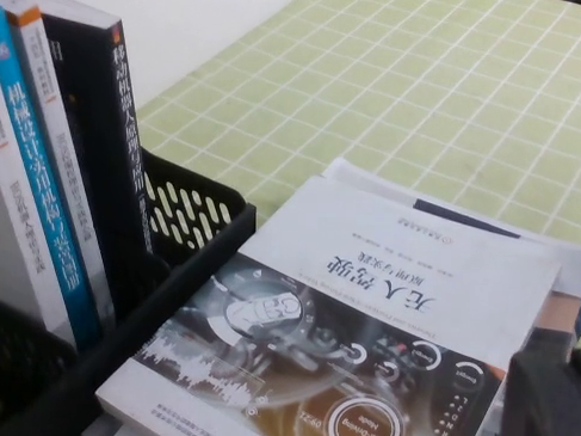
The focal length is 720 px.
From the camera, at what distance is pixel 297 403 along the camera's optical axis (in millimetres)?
401

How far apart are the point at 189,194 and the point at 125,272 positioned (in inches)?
3.28

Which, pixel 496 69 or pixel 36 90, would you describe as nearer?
pixel 36 90

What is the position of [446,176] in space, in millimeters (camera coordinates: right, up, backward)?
(150, 40, -700)

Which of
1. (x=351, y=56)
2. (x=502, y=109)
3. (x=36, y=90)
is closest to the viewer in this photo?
(x=36, y=90)

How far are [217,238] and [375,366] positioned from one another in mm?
137

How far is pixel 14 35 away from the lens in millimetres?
347

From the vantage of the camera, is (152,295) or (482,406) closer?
(482,406)

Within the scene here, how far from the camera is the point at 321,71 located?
2.806ft

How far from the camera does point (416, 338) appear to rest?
0.436 m

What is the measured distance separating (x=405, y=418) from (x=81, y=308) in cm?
21.4

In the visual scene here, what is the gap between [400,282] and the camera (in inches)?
18.65

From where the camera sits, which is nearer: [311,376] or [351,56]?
[311,376]

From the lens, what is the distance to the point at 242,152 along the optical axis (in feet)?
2.402

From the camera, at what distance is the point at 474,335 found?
0.435 metres

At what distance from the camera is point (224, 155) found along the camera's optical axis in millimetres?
727

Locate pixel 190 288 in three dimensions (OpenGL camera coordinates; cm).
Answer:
(-6.4, -4.5, -46.5)

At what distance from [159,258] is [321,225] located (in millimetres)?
120

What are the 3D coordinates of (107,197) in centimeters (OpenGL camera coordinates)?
(-11.5, 1.3, -45.7)

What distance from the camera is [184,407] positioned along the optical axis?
1.304 ft

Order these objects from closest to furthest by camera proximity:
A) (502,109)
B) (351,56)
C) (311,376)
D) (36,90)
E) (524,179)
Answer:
(36,90)
(311,376)
(524,179)
(502,109)
(351,56)

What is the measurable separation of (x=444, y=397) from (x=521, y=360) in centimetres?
30.4

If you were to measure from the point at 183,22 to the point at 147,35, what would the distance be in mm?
61
